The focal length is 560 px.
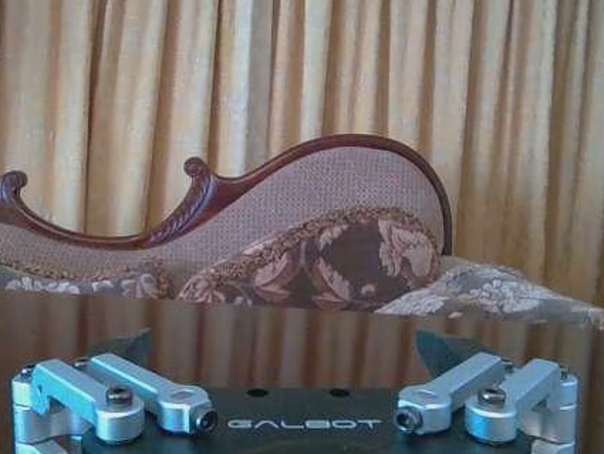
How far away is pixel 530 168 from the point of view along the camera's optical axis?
234.8 centimetres

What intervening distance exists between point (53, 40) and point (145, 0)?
398 mm

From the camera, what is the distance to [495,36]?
2308 mm

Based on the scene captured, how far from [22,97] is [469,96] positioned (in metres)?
1.80

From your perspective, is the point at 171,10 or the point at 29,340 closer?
the point at 29,340

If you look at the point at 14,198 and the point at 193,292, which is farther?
the point at 14,198

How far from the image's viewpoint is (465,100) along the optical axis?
2301mm

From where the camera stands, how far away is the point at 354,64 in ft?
7.44

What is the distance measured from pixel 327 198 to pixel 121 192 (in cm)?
96.0

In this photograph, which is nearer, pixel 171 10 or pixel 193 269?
pixel 193 269

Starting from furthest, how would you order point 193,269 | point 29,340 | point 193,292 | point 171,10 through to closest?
1. point 171,10
2. point 193,269
3. point 193,292
4. point 29,340

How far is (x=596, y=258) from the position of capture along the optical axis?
7.968ft

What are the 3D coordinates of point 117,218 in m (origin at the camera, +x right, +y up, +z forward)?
(-0.748, 0.034, 2.202)

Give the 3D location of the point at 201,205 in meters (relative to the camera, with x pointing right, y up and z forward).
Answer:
(-0.315, 0.066, 1.713)

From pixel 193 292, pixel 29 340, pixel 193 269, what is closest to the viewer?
pixel 29 340

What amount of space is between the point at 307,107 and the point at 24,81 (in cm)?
113.4

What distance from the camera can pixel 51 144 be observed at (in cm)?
215.2

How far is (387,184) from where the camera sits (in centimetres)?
169.4

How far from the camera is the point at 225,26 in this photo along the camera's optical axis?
2157 millimetres

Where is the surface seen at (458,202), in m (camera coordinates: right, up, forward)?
(0.637, 0.100, 2.337)

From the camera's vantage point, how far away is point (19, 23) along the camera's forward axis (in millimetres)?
2084

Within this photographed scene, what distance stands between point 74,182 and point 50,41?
0.57 m

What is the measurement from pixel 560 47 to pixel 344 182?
1289 millimetres
